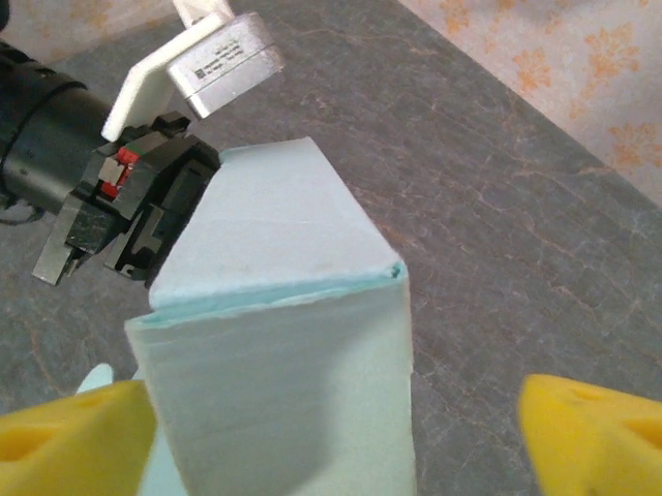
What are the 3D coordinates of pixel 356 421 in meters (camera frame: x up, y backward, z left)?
(-0.031, -0.072, -0.004)

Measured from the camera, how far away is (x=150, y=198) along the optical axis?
0.163 m

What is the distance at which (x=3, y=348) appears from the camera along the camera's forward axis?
14.13 inches

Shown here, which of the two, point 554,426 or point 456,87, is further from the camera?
point 456,87

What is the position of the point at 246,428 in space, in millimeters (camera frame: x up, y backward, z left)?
(-31, -67, 15)

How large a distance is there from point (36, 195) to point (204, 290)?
0.160 meters

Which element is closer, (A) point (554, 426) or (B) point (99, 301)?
(A) point (554, 426)

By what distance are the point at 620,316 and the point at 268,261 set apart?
15.39 inches

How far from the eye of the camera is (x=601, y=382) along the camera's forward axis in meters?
0.325

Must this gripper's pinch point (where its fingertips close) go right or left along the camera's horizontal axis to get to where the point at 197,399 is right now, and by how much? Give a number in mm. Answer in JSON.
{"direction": "left", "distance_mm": 22}

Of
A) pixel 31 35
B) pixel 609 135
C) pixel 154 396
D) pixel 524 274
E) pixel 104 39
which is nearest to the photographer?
pixel 154 396

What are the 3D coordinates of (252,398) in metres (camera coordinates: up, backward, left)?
(-0.025, -0.065, 0.013)

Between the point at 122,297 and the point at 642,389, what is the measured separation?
1.500 feet

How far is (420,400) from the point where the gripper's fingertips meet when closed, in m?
0.256

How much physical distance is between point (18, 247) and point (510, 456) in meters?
0.499

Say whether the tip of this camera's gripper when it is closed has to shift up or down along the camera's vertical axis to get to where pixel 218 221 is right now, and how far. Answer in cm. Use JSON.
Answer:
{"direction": "up", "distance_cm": 4.0}

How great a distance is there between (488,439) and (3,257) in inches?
19.16

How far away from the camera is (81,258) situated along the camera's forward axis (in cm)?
16.2

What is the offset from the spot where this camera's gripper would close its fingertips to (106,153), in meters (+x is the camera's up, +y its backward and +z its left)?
(0.069, -0.055, 0.085)

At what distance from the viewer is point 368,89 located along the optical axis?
1.703 feet

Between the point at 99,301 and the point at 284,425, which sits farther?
the point at 99,301

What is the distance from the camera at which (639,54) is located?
36.6cm

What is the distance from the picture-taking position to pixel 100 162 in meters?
0.148

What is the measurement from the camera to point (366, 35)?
57.9 cm

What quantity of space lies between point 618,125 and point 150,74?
44.8cm

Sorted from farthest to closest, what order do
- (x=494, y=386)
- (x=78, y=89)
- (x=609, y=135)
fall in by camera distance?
(x=609, y=135), (x=494, y=386), (x=78, y=89)

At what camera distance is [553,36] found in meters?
0.429
